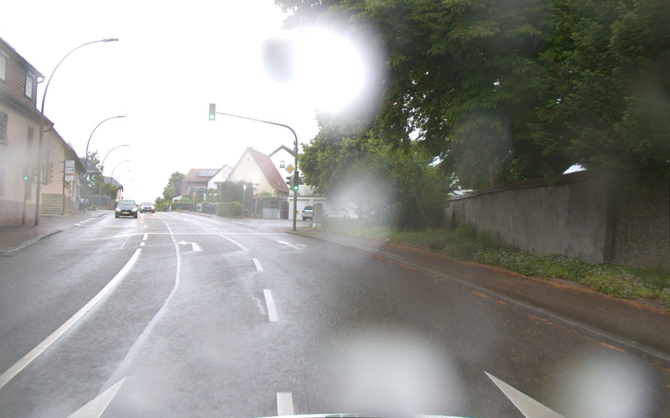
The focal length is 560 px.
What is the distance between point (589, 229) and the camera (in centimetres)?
1304

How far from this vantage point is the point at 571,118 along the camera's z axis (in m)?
10.5

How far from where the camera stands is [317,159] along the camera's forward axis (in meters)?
37.7

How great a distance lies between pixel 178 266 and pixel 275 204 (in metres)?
47.7

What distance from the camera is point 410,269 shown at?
13300mm

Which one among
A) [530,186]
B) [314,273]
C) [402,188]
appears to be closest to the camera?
[314,273]

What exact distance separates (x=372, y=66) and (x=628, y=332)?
8206 mm

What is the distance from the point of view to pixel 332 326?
23.1 ft

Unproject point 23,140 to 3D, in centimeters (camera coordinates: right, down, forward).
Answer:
(-1668, -327, 2968)

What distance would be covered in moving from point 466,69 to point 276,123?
63.7 ft

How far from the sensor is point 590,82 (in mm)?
9680

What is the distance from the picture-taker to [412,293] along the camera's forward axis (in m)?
9.95

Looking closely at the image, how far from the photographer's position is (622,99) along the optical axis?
957 centimetres

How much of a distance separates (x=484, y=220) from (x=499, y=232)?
2.34 meters

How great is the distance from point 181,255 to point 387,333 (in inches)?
400

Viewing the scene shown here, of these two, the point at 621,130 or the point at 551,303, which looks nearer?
the point at 551,303

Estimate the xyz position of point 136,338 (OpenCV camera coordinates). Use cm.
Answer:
(-230, 144, 637)

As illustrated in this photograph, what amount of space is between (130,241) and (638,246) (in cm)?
1736

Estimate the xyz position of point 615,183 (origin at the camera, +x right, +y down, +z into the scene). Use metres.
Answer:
(5.97, -0.46, 12.24)

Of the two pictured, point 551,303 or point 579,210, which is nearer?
point 551,303

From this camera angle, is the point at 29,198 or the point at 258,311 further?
the point at 29,198

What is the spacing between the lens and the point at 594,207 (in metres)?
12.8

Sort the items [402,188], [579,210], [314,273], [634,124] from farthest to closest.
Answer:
[402,188]
[579,210]
[314,273]
[634,124]
